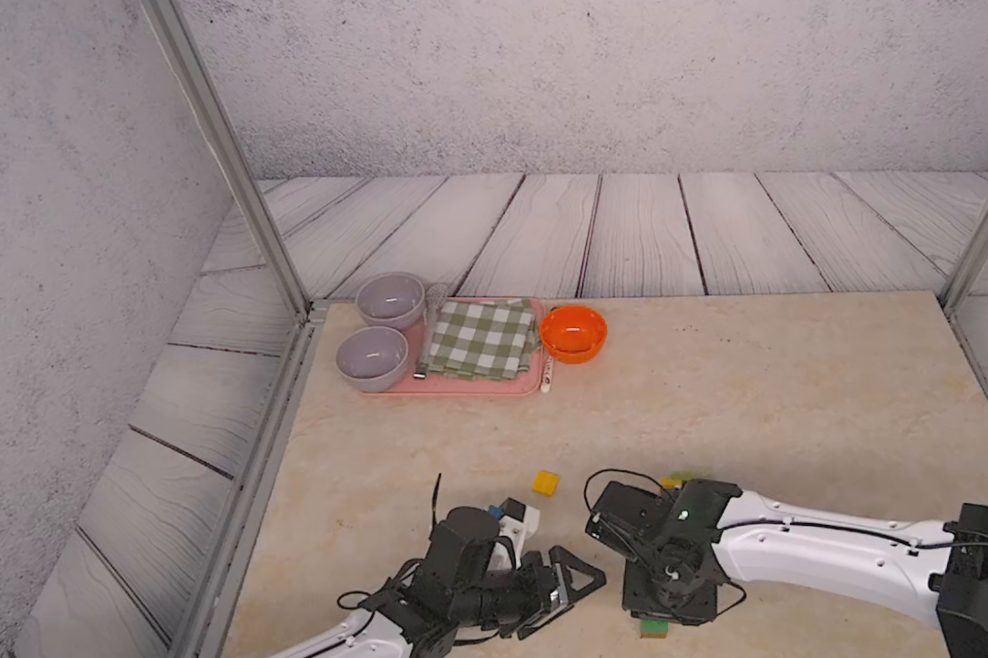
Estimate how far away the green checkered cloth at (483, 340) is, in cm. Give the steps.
Real span ≈ 18.1 cm
Edge pixels: (429, 340), (537, 340)
Apparent span = 537 - 429 = 108 px
Focal length ≈ 690 px
Distance from the camera = focal length × real span / apparent span = 690 × 18.1 / 108 = 115.6 cm
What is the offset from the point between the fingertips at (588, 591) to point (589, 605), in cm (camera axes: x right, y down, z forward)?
0.1, 4.1, 6.5
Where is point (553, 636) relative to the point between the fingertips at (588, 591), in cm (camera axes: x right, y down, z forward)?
-4.3, 7.0, 3.8
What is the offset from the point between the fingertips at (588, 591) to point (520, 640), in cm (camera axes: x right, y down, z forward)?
-7.9, 5.1, -1.9
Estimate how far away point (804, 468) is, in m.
1.027
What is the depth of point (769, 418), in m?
1.074
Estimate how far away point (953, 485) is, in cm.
99.9
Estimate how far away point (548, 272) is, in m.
1.229
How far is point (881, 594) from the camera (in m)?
0.499
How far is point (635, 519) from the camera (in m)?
0.660
